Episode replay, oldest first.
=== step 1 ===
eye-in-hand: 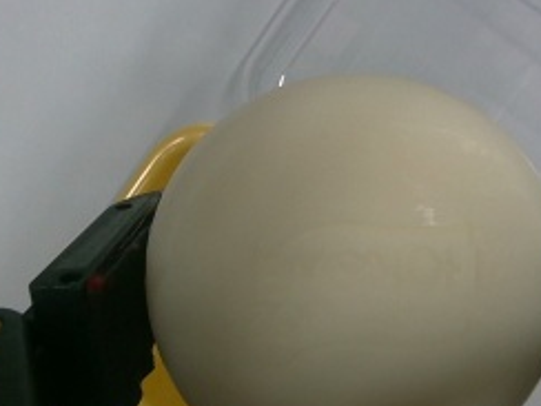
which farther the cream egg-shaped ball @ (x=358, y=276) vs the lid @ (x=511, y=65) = lid
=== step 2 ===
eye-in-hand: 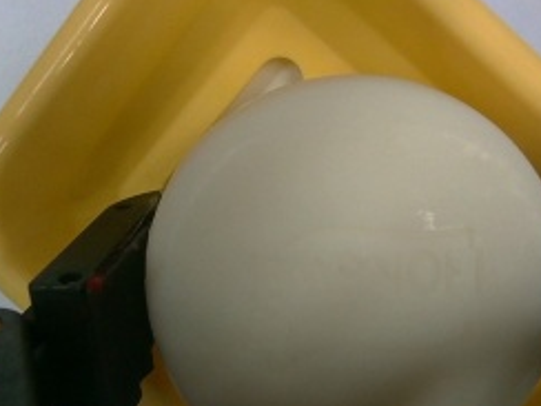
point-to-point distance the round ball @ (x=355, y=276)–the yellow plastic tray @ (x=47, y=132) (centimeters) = 6.1
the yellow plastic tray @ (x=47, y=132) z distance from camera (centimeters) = 8.9
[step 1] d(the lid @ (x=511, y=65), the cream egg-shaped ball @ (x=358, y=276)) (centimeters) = 14.0
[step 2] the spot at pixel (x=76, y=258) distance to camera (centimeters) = 7.5
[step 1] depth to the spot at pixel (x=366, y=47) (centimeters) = 17.8
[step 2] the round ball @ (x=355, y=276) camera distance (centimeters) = 6.7
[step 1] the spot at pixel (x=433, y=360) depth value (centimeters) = 6.8
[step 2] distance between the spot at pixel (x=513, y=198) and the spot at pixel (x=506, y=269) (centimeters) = 1.1
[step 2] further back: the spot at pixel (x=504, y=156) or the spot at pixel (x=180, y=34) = spot at pixel (x=180, y=34)
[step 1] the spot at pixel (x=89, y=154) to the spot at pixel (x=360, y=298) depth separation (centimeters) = 13.3
